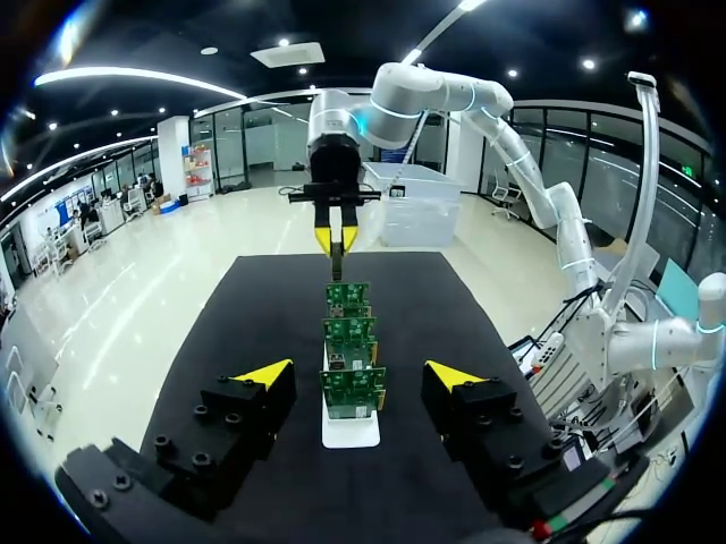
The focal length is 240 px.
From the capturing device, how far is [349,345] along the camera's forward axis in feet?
1.001

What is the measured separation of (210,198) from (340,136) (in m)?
6.073

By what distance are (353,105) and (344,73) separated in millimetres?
4788

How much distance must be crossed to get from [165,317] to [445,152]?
5794mm

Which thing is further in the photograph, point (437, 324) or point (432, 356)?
point (437, 324)

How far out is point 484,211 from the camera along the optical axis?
432.6 centimetres

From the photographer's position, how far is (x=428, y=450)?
263 mm

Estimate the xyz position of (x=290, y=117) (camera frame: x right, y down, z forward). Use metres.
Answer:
(-1.716, -3.656, 4.424)

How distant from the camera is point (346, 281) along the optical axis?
630 mm

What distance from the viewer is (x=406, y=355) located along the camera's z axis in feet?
1.383

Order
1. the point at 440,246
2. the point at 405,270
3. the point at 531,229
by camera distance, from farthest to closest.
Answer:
the point at 531,229 > the point at 440,246 > the point at 405,270

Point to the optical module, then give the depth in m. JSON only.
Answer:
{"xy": [336, 265], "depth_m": 0.320}

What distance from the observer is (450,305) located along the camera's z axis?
1.817 ft

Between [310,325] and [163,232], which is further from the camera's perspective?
[163,232]

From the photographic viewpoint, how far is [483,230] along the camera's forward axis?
3.346 meters

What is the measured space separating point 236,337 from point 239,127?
19.561ft

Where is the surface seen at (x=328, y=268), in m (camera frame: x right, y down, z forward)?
(-0.107, -0.023, 0.684)

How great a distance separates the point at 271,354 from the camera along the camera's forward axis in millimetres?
406
